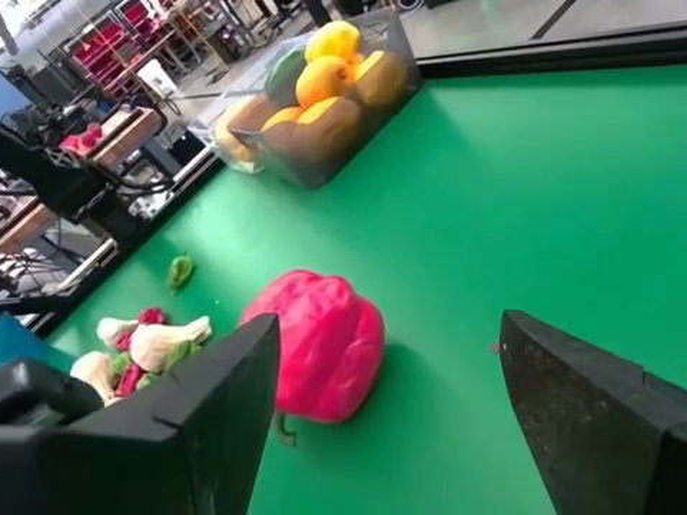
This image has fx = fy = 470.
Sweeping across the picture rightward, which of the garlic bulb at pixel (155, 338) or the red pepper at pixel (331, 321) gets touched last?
the red pepper

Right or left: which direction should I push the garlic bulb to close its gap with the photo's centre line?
right

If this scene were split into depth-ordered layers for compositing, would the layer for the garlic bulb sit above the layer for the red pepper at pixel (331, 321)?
no

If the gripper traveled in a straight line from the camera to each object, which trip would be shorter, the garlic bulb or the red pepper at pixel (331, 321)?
the red pepper

